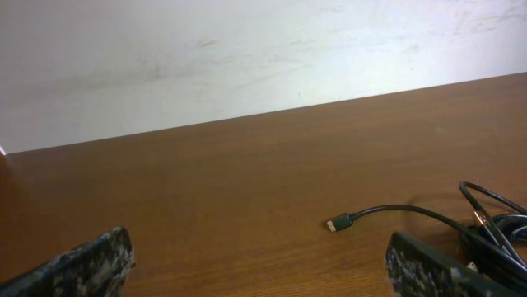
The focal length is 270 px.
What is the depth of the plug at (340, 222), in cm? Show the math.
True size ≈ 2.6 cm
Endpoints: (329, 227), (350, 218)
Size in pixels = √((350 - 329)² + (227 - 218)²) = 23 px
Depth = focal length · true size / size in pixels = 270 · 2.6 / 23 = 30.5 cm
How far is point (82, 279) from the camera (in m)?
0.069
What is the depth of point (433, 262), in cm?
7.2
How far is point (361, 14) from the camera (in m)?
0.545
